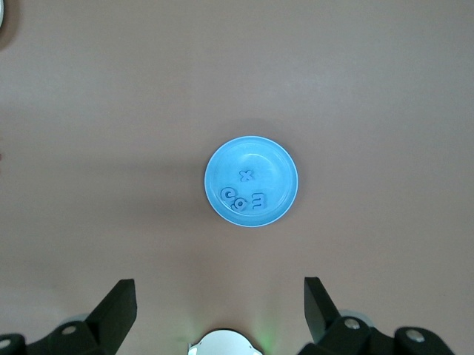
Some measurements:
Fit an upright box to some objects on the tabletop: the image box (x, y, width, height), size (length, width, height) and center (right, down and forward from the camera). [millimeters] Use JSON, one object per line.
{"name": "blue plastic plate", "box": [204, 136, 94, 91], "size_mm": [192, 191, 19], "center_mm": [31, 10, 620]}

